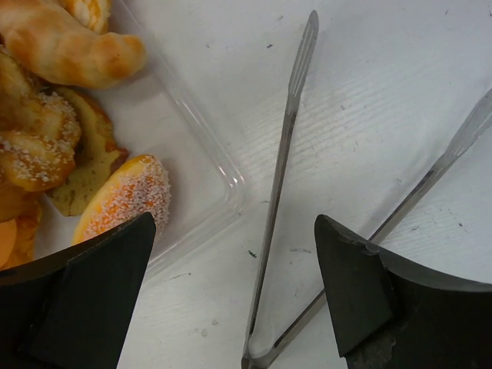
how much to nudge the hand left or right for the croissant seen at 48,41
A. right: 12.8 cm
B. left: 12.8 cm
B
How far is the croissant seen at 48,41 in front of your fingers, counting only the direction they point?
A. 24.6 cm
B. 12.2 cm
B
